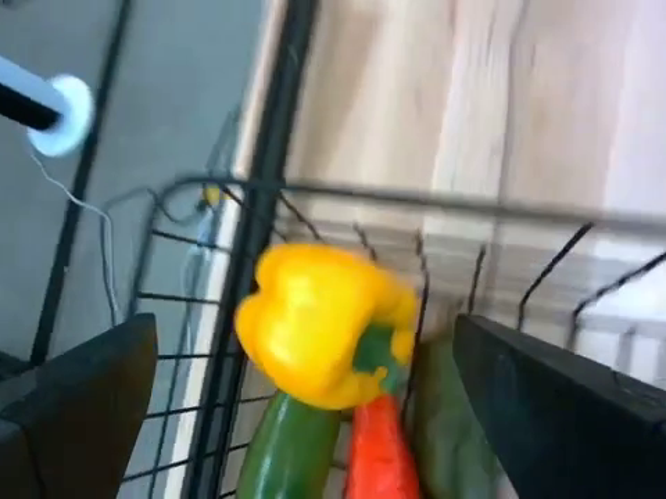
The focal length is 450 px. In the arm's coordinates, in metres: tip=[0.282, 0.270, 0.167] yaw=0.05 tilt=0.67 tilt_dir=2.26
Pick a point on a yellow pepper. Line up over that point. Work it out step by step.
Yellow pepper: pixel (329, 295)
Spot straight below the gripper: (390, 332)
Gap right in the picture ≈ -0.021 m
Gap up in the picture ≈ 0.016 m
Picture right, in the arm's axes = (cos(yaw), sin(yaw)) = (cos(0.05), sin(0.05)) = (0.999, 0.050)
Picture up, in the arm's axes = (-sin(yaw), cos(yaw)) = (-0.050, 0.999)
Move = gap right × picture right + gap up × picture up = -0.021 × (0.999, 0.050) + 0.016 × (-0.050, 0.999) = (-0.022, 0.015) m
New position = tip + move = (0.282, 0.270) + (-0.022, 0.015) = (0.260, 0.285) m
Length of the move = √((-0.022)² + 0.015²) = 0.027 m
Lined up already (within 0.02 m)? 0.027 ≥ 0.02, so no
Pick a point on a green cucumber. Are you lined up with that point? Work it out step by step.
Green cucumber: pixel (286, 466)
Spot straight below the gripper: (390, 332)
Gap right in the picture ≈ -0.066 m
Gap up in the picture ≈ -0.072 m
Picture right, in the arm's axes = (cos(yaw), sin(yaw)) = (cos(0.05), sin(0.05)) = (0.999, 0.050)
Picture up, in the arm's axes = (-sin(yaw), cos(yaw)) = (-0.050, 0.999)
Move = gap right × picture right + gap up × picture up = -0.066 × (0.999, 0.050) + (-0.072) × (-0.050, 0.999) = (-0.062, -0.075) m
New position = tip + move = (0.282, 0.270) + (-0.062, -0.075) = (0.220, 0.195) m
Length of the move = √((-0.062)² + (-0.075)²) = 0.097 m
Lined up (within 0.02 m)? 0.097 ≥ 0.02, so no
